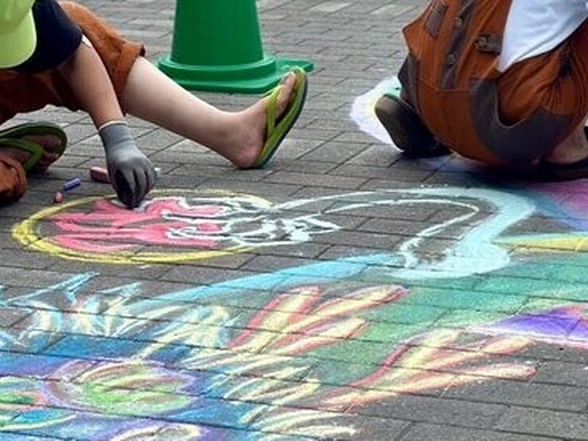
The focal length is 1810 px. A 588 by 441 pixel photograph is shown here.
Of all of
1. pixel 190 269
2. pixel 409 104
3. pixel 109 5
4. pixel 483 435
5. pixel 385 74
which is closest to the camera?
pixel 483 435

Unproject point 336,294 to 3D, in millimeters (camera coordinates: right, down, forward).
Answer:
(97, 169, 4125)

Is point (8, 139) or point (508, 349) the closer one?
point (508, 349)

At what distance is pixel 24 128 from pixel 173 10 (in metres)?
2.63

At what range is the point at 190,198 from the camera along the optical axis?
16.1 ft

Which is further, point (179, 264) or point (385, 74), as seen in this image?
point (385, 74)

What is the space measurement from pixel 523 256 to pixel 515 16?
0.71m

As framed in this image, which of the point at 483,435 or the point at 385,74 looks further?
the point at 385,74

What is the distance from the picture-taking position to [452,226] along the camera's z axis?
4.62 metres

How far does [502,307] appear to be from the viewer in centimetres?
401

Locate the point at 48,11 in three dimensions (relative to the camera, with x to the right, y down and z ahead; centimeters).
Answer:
(-62, -53, 464)

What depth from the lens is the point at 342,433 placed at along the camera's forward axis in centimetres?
337

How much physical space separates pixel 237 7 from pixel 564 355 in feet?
8.99

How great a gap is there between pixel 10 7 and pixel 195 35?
6.55 ft

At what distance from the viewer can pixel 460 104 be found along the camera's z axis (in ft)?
15.8

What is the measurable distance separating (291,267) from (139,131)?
1481mm

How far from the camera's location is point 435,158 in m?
5.27

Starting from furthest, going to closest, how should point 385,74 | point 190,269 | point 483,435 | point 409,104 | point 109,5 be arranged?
point 109,5
point 385,74
point 409,104
point 190,269
point 483,435

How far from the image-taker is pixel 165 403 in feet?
11.6

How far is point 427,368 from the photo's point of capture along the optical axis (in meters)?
3.68

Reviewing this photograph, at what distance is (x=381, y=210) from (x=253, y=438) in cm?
151

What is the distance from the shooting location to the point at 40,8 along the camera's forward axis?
462 cm

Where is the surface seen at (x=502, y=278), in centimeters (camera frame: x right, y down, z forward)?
(49, 14, 420)
